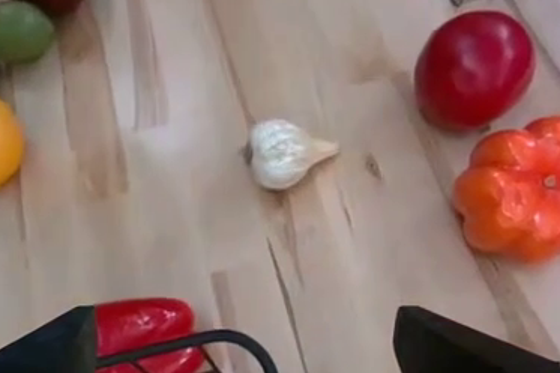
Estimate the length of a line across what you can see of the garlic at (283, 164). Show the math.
Real span ≈ 4.2 cm
Edge pixels: (272, 189), (300, 129)
Span in pixels = √((300 - 272)² + (189 - 129)²) = 66 px
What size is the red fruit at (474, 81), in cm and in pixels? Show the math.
Real span ≈ 6.8 cm
Edge pixels: (474, 12), (474, 128)
Span in pixels = 128 - 12 = 116 px
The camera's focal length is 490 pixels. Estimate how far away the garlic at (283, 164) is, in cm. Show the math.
Distance = focal length · real span / span in pixels = 490 · 4.2 / 66 = 31.2 cm
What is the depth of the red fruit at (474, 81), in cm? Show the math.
Distance = focal length · real span / span in pixels = 490 · 6.8 / 116 = 28.7 cm
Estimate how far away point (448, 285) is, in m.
0.30
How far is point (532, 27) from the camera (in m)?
0.34
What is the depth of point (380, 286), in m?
0.31
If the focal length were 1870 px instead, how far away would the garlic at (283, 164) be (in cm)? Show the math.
Distance = focal length · real span / span in pixels = 1870 · 4.2 / 66 = 119.0 cm
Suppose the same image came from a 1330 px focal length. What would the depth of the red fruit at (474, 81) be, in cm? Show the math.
Distance = focal length · real span / span in pixels = 1330 · 6.8 / 116 = 78.0 cm
